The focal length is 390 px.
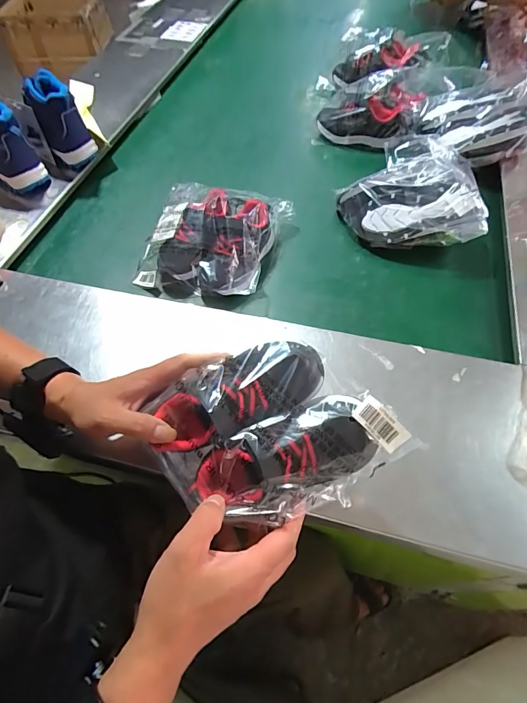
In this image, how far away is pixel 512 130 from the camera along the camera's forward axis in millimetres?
702

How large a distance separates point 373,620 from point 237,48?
62.78 inches

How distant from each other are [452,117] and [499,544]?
76.1cm

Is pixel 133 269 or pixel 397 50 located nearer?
pixel 133 269

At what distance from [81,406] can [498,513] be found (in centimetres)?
43.8

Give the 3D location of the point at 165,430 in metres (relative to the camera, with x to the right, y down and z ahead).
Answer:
(-0.091, 0.074, 0.362)

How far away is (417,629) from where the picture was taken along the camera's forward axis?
91.4cm

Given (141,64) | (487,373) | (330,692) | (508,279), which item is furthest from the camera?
(141,64)

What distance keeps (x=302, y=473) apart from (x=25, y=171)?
748mm

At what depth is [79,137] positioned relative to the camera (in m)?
0.736

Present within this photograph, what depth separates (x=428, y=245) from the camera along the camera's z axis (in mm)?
648

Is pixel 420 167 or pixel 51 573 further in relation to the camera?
pixel 420 167

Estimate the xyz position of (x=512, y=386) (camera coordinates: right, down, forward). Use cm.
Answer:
(31.1, 4.3, 48.6)

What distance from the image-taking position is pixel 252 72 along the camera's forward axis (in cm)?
107.2

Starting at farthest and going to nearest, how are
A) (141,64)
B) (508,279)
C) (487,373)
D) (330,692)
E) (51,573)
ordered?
(141,64) > (330,692) > (508,279) > (487,373) > (51,573)

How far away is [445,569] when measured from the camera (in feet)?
2.529

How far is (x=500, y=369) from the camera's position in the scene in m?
0.500

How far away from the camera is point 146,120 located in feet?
2.953

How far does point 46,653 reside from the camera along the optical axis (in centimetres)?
31.3

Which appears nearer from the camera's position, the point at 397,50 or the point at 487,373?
the point at 487,373

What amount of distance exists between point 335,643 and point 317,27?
169.4 cm

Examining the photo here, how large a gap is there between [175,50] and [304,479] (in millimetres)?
1208

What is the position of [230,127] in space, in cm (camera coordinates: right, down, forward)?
(-7.6, -51.3, 89.1)
